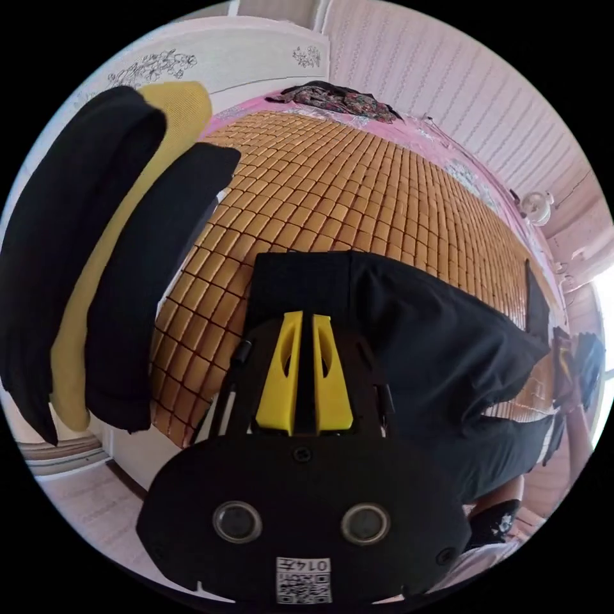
Please tell me whether pixel 295,252 or pixel 233,458 is farther from the camera.
pixel 295,252
Compare the depth of pixel 350,410 and pixel 148,291. Which is farther?
pixel 148,291
depth from camera for pixel 344,233
[m] Roughly is fine.
0.22
Distance of pixel 206,227 from the lens (m)? Roughly is fine.
0.21
Work out how far pixel 408,202 is from the camera's viewpoint. [m] Roughly is fine.
0.26
How long would a straight line from pixel 148,291 to pixel 206,227 be (m)? Roughly is fine.
0.15
